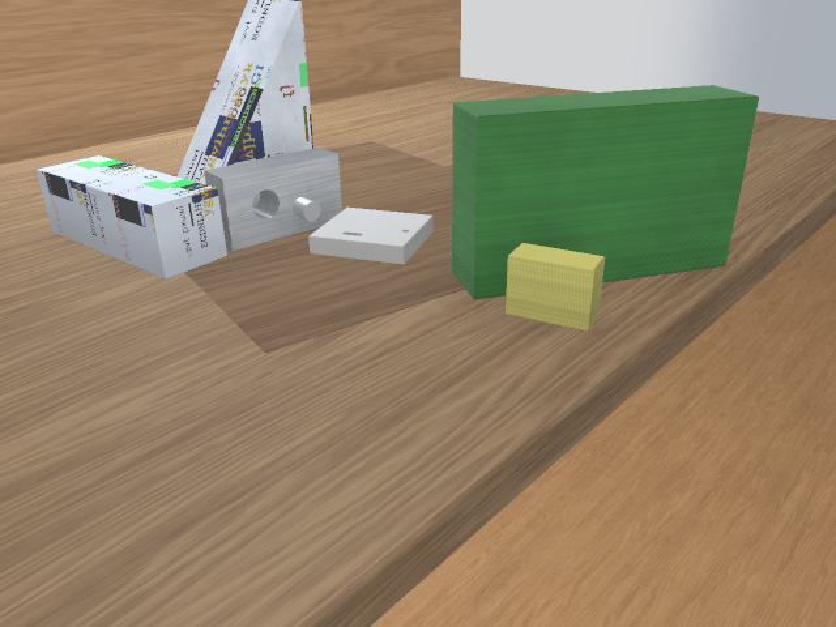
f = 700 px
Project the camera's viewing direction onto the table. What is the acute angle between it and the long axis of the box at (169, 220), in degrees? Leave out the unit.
51
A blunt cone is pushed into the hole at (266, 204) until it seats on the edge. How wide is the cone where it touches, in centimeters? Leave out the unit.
2.4
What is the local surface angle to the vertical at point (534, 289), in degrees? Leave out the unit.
0
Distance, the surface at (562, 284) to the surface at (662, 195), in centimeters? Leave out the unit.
11.3
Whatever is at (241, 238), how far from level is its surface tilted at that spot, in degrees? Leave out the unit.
90
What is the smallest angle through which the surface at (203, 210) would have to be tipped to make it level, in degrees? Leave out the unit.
90
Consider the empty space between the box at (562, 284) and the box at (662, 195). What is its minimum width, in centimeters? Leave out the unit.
0.8
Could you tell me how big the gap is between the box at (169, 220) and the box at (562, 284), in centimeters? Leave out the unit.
23.3
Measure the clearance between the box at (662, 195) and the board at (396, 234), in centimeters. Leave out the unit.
4.0
